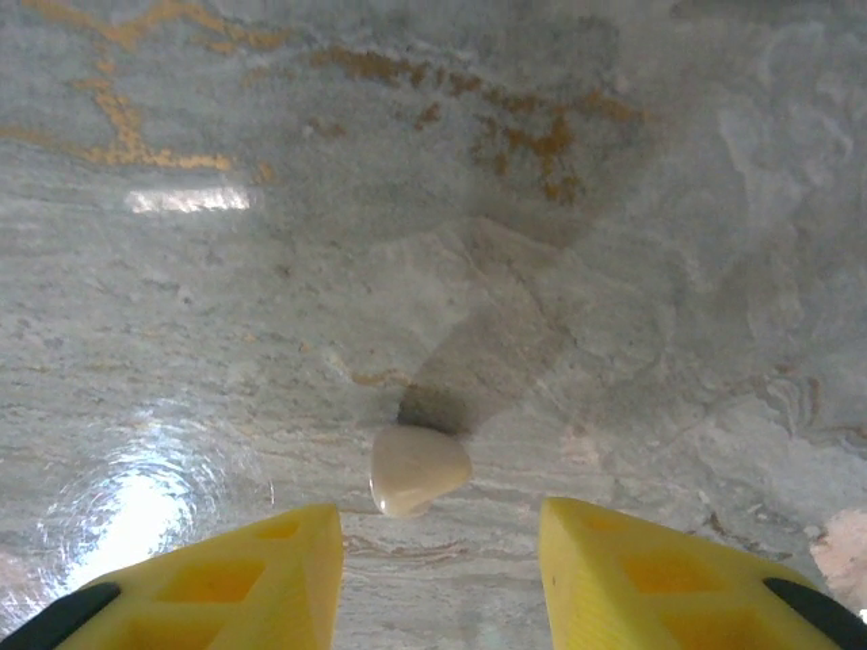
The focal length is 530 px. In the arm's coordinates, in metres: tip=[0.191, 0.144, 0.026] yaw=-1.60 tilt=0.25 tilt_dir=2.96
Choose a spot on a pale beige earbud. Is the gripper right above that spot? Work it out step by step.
Pale beige earbud: pixel (420, 463)
Spot straight below the gripper: (443, 484)
Error right in the picture ≈ -0.004 m
Error up in the picture ≈ 0.005 m
Picture right, in the arm's axes = (cos(yaw), sin(yaw)) = (cos(-1.60), sin(-1.60)) = (-0.029, -1.000)
Picture up, in the arm's axes = (-sin(yaw), cos(yaw)) = (1.000, -0.029)
Move = error right * picture right + error up * picture up = -0.004 * (-0.029, -1.000) + 0.005 * (1.000, -0.029) = (0.005, 0.004) m
New position = tip + move = (0.191, 0.144) + (0.005, 0.004) = (0.196, 0.148) m
Distance to move = sqrt(0.005^2 + 0.004^2) = 0.006 m
Lined up (within 0.02 m)? 0.006 < 0.02, so yes
